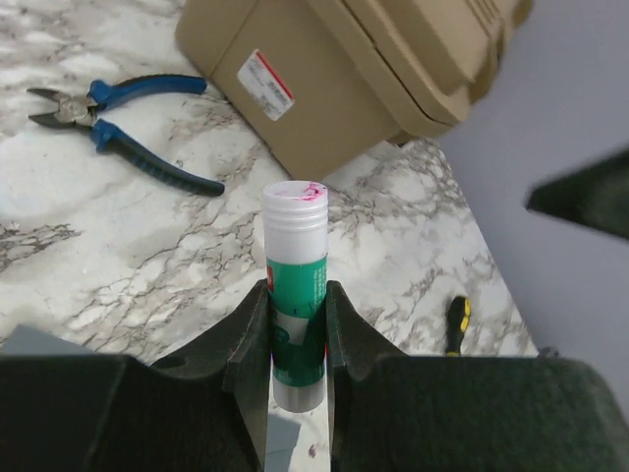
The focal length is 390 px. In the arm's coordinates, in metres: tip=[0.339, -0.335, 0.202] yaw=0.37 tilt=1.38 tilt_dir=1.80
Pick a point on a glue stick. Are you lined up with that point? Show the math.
Glue stick: pixel (296, 204)
Going straight down, the gripper lands at: (155, 356)
Gap right in the picture ≈ -0.030 m, after correcting for the viewing angle (in raw pixels, the point is right of the landing spot)
Gap up in the picture ≈ 0.008 m
Picture right, in the arm's axes = (cos(yaw), sin(yaw)) = (cos(0.37), sin(0.37)) = (0.932, 0.362)
Picture up, in the arm's axes = (-sin(yaw), cos(yaw)) = (-0.362, 0.932)
Move = gap right * picture right + gap up * picture up = -0.030 * (0.932, 0.362) + 0.008 * (-0.362, 0.932) = (-0.031, -0.003) m
Target = tip + move = (0.339, -0.335) + (-0.031, -0.003) = (0.308, -0.338) m
Length of the move = sqrt((-0.031)^2 + (-0.003)^2) = 0.031 m
Lined up (within 0.02 m)? 0.031 >= 0.02, so no
